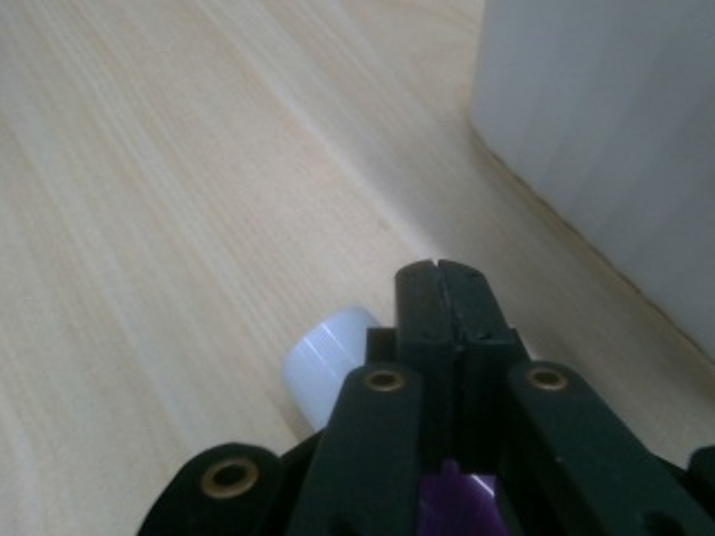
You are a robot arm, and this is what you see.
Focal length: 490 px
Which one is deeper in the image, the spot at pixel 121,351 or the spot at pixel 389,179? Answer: spot at pixel 389,179
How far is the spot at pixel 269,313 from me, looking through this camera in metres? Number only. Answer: 0.140
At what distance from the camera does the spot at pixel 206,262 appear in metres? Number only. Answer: 0.148
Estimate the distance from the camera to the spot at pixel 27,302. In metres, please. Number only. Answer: 0.144
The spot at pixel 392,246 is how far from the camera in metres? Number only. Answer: 0.148
